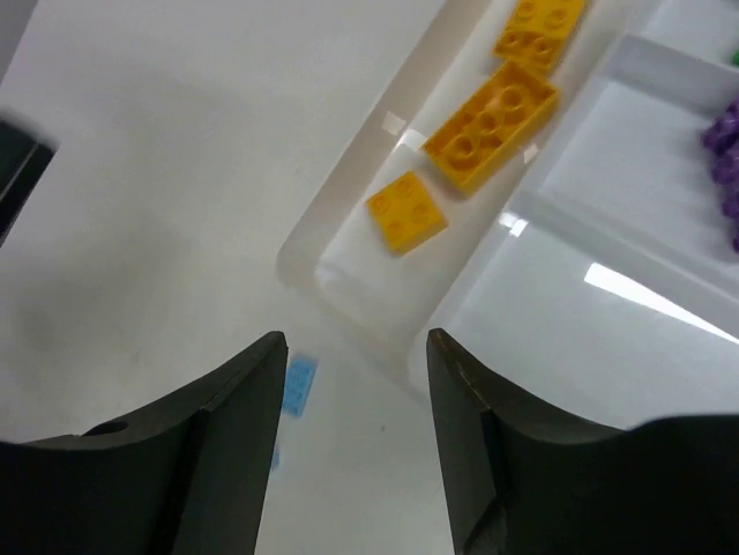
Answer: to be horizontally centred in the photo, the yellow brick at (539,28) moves left.
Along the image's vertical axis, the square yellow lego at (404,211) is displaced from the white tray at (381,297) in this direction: up.
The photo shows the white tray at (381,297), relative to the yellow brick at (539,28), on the left.
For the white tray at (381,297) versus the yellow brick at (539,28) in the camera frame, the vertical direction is down.
